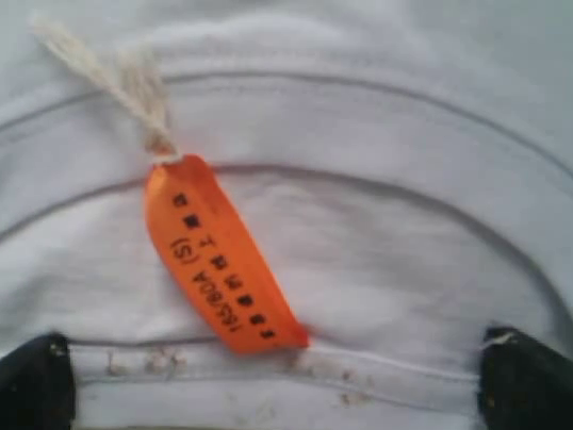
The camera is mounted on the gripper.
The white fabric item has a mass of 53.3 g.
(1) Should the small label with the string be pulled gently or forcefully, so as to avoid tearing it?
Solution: Gently
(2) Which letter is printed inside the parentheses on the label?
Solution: S
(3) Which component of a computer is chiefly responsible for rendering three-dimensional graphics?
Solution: The graphics processing unit
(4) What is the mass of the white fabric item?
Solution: 53.3 g
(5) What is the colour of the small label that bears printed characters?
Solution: Bright orange
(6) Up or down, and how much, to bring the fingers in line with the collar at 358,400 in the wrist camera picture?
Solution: down: 0.9cm
